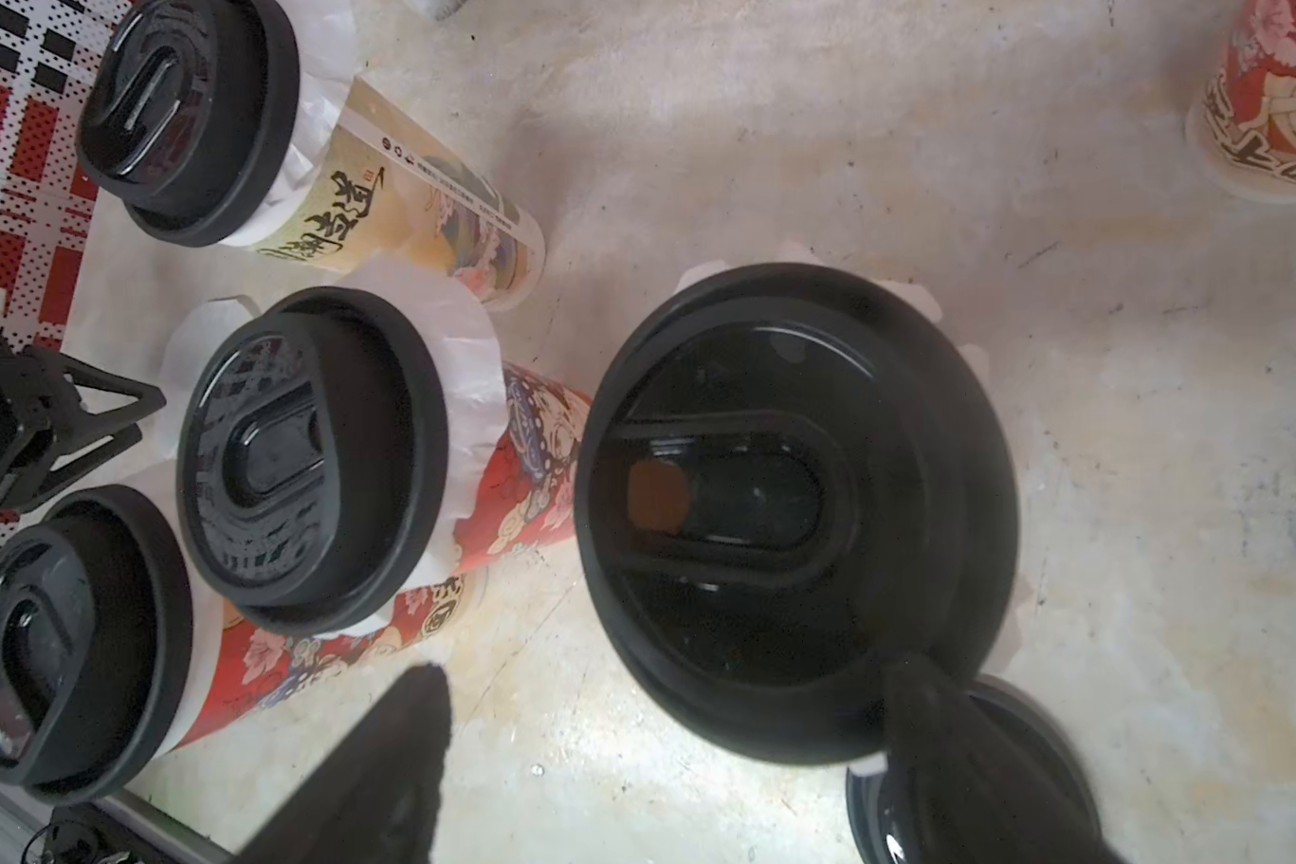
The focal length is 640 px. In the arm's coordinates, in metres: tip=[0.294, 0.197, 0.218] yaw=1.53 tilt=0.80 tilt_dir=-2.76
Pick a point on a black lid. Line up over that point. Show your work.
Black lid: at (314, 444)
Spot straight below the gripper: (707, 687)
Error right in the picture ≈ -0.109 m
Error up in the picture ≈ 0.044 m
Picture right, in the arm's axes = (cos(yaw), sin(yaw)) = (cos(1.53), sin(1.53)) = (0.041, 0.999)
Picture up, in the arm's axes = (-sin(yaw), cos(yaw)) = (-0.999, 0.041)
Move = error right × picture right + error up × picture up = -0.109 × (0.041, 0.999) + 0.044 × (-0.999, 0.041) = (-0.048, -0.107) m
Target = tip + move = (0.294, 0.197) + (-0.048, -0.107) = (0.246, 0.090) m
Length of the move = √((-0.048)² + (-0.107)²) = 0.117 m
Lined up already (within 0.02 m)? 0.117 ≥ 0.02, so no
